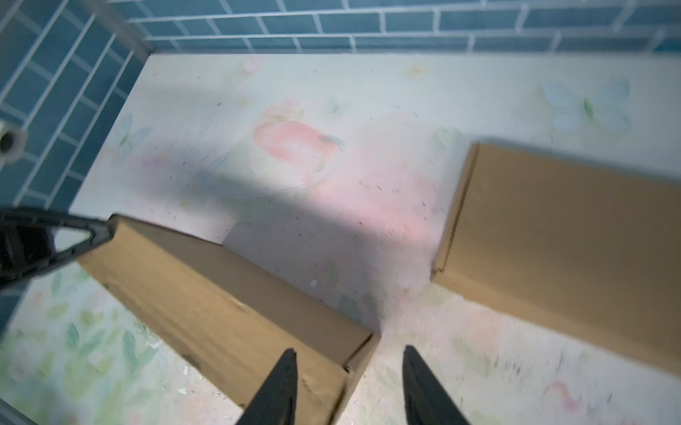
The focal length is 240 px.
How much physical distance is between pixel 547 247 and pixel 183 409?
503 millimetres

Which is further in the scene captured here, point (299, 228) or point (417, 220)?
point (299, 228)

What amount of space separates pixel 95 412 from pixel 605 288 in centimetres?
68.4

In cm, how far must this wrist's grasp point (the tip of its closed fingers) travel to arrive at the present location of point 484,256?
22.9

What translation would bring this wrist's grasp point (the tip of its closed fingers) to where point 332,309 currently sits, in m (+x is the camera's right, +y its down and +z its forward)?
(-0.018, 0.062, 0.235)

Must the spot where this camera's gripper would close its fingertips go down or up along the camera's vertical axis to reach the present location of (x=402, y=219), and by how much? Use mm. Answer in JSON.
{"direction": "up", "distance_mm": 54}

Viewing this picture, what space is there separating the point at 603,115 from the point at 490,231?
0.253 meters

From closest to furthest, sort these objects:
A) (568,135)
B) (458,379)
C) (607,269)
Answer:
(607,269), (458,379), (568,135)

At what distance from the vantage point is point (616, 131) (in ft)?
1.063

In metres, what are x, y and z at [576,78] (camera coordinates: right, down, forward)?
(0.340, -0.201, 0.356)

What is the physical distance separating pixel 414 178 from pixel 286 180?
21.1 centimetres

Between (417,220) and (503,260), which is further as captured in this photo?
(417,220)

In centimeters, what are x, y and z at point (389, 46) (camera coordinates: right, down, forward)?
(8.5, -32.0, 46.7)

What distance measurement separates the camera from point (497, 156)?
292mm

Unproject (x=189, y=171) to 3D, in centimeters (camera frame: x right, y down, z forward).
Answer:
(-30.3, -9.1, 46.3)

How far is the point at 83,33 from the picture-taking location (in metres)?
0.532

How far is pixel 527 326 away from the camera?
0.930ft

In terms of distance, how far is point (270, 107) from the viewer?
1.531ft

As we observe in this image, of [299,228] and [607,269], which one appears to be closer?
[607,269]

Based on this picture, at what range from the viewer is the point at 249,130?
0.460 m

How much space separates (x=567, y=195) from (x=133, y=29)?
93.2 cm

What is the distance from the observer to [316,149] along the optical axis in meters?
0.416

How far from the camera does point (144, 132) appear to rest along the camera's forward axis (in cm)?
52.2

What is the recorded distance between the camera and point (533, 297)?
24.5 centimetres

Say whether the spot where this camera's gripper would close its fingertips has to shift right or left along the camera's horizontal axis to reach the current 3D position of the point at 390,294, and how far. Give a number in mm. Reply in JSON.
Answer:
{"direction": "right", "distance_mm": 61}

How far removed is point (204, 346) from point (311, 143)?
329 mm

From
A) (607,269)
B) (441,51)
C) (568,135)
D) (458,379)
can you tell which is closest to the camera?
(607,269)
